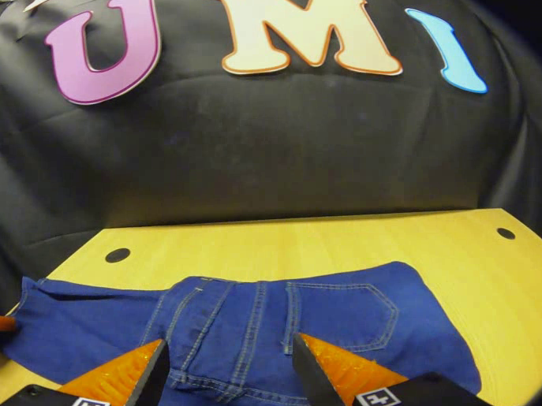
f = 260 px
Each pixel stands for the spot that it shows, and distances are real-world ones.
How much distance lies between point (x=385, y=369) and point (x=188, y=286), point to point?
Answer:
22.3 centimeters
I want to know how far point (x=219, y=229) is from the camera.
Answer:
50.7 centimeters
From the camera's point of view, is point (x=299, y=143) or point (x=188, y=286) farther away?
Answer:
point (x=299, y=143)
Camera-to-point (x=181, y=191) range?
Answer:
48.9 centimeters
